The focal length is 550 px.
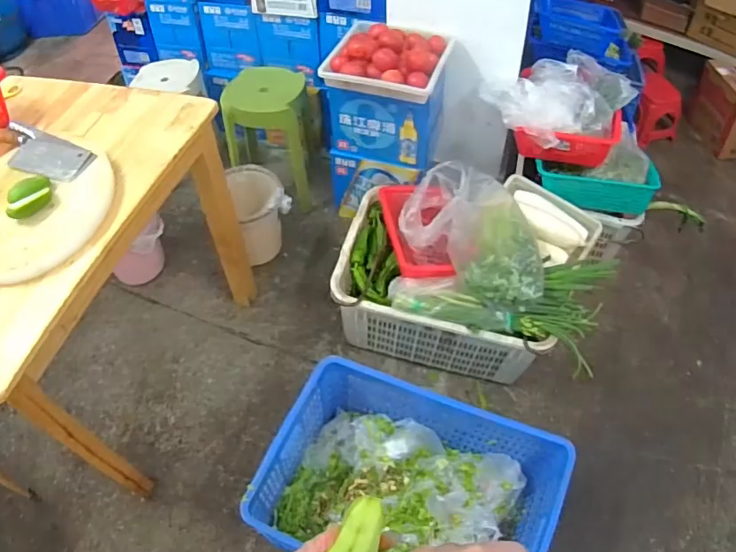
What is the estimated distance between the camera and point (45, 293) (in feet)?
2.424

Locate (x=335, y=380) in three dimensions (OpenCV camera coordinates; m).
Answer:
(-0.067, 0.226, 1.158)

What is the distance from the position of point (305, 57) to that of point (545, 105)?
71.6 cm

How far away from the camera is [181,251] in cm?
160.8

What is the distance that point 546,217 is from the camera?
136.8cm

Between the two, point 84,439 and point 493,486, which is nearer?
point 84,439

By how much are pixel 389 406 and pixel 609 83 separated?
3.466 ft

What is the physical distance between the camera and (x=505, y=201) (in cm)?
125.6

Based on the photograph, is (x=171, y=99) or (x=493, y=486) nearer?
(x=171, y=99)

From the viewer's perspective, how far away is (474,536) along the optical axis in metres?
1.087

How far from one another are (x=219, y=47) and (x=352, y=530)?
154.6 cm

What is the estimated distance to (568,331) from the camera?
4.065 ft

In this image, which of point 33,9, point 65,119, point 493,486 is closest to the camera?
point 65,119

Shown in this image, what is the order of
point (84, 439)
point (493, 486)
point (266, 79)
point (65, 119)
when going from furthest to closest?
point (266, 79) → point (493, 486) → point (65, 119) → point (84, 439)

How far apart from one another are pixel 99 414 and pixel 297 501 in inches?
22.82

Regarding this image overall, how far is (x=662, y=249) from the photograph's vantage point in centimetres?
176.6

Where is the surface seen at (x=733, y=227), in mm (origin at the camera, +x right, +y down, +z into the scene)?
(1432, -159, 1764)

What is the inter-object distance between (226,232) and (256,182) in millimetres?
303

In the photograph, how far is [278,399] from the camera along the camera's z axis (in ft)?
4.518

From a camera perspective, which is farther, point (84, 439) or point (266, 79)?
point (266, 79)

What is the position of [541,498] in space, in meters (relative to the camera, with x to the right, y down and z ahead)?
(0.397, 0.500, 1.110)

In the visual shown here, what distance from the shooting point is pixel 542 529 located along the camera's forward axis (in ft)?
3.285

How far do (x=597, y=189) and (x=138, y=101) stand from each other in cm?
121.3
